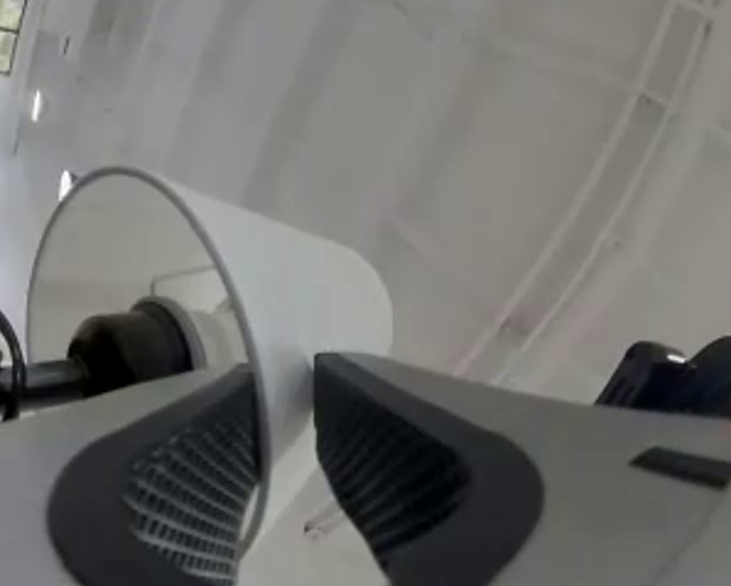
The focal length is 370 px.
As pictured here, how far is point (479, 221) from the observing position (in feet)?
7.439

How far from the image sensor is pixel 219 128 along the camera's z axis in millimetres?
3290

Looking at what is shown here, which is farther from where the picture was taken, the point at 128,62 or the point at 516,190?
the point at 128,62

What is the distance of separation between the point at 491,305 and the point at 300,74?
2.314m

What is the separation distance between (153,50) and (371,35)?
3205 millimetres

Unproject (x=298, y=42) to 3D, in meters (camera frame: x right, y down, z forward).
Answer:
(-0.501, -2.116, 2.631)

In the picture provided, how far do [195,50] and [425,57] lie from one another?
2.746m

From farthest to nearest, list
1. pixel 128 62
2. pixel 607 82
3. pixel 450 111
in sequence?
pixel 128 62
pixel 450 111
pixel 607 82

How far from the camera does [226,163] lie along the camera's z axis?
3333 mm

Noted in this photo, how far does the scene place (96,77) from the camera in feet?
12.695

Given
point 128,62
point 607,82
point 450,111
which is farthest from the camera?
point 128,62

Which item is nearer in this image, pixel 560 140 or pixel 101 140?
pixel 560 140

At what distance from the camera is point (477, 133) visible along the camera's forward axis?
84.70 inches

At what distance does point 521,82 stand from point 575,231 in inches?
35.92

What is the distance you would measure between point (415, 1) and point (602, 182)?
5.608 ft

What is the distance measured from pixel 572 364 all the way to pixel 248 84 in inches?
131.98

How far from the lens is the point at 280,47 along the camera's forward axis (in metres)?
2.731

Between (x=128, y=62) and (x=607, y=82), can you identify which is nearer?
(x=607, y=82)

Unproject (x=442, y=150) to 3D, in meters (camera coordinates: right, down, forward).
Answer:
(0.526, -0.884, 2.292)

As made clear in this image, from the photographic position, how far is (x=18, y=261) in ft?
11.261

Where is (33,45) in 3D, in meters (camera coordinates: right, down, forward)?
(-4.596, -3.229, 2.997)

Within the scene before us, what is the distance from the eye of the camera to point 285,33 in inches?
104.72

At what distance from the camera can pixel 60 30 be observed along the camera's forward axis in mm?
2941
